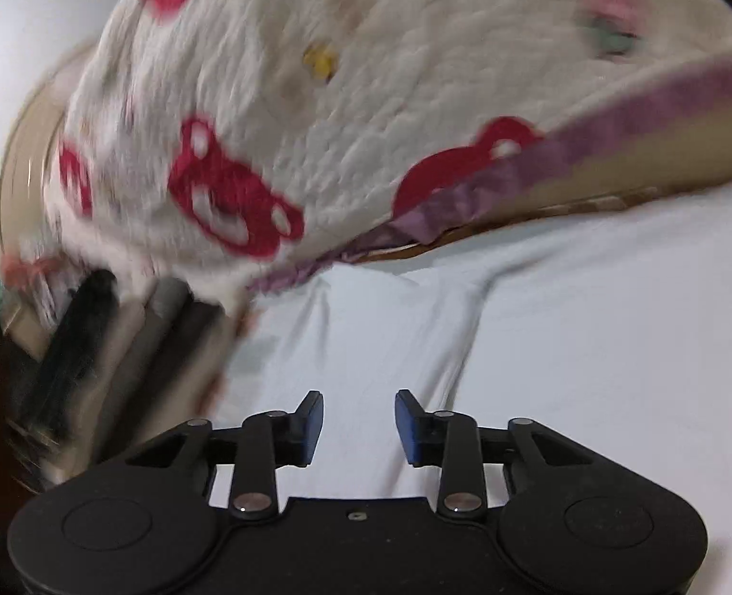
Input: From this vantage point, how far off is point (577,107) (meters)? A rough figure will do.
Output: 0.24 meters
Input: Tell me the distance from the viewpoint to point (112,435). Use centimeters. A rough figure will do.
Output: 33 centimeters
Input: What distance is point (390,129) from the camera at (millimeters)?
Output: 330 millimeters
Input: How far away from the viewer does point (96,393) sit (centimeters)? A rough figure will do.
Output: 32 centimeters
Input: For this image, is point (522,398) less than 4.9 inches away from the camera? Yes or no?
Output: no
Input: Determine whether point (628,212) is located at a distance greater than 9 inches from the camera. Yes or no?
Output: yes
